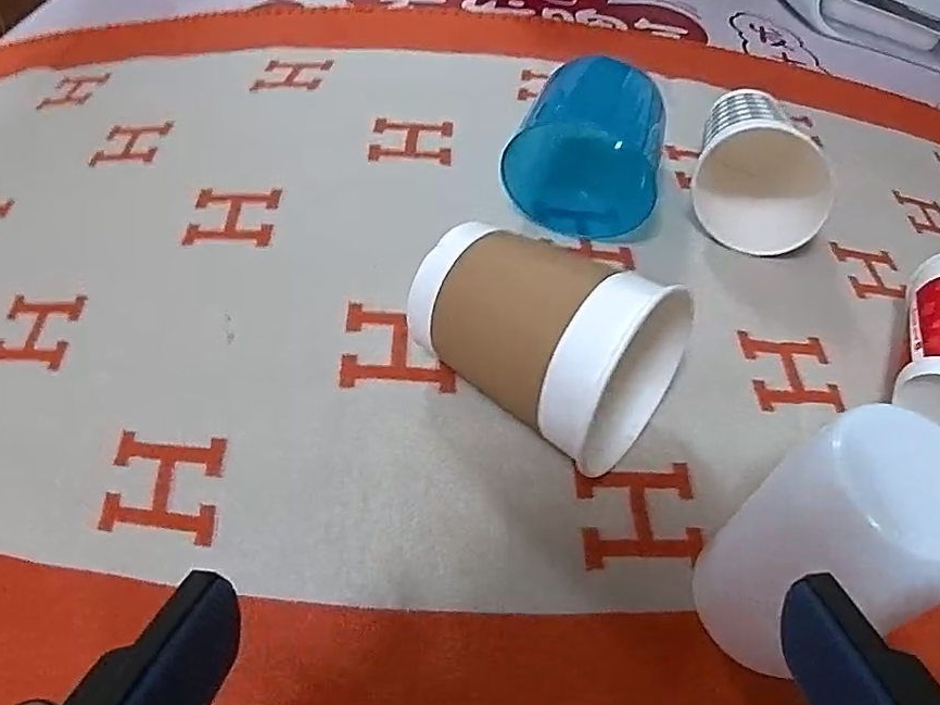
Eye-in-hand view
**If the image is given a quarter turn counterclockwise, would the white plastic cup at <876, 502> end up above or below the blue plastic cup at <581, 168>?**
above

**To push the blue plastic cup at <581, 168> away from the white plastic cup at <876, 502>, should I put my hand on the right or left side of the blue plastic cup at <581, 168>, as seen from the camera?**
right

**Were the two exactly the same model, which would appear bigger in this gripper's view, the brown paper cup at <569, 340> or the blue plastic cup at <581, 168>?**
the brown paper cup

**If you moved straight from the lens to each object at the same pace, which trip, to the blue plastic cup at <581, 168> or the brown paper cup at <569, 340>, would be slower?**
the blue plastic cup

